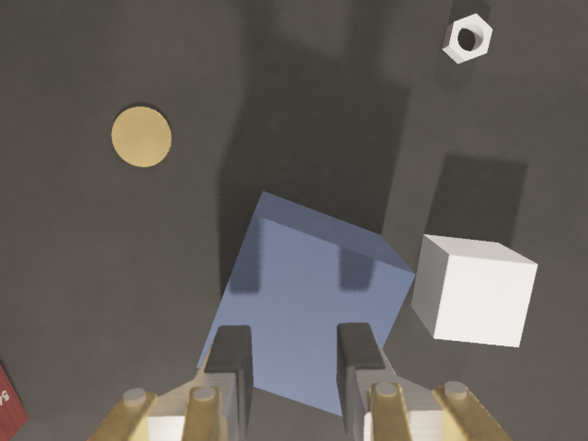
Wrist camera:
**If you stretched a string from the cube seen at [308, 296] straight to the coin seen at [141, 136], how long would it be in m? Digits only.**
0.10

**What is the depth value of the coin seen at [141, 136] in m? Digits only.**
0.20

**Tell me how far into the scene the cube seen at [308, 296] sits, measured from the camera. Measure in m. Digits only.**
0.15

**What distance is pixel [45, 213] from the camera at in m? Digits only.**
0.21

**i need the depth for the nut seen at [479, 33]
Measure in m. Digits only.**
0.19

**Give me the range from the camera to pixel [49, 46]. Measure in m. Digits only.**
0.19

**From where this photo was taken, how far away is pixel [384, 238] in m? Digits only.**
0.21

**is pixel [138, 373] more distant from the lens than pixel [559, 12]
(yes/no)**
Yes

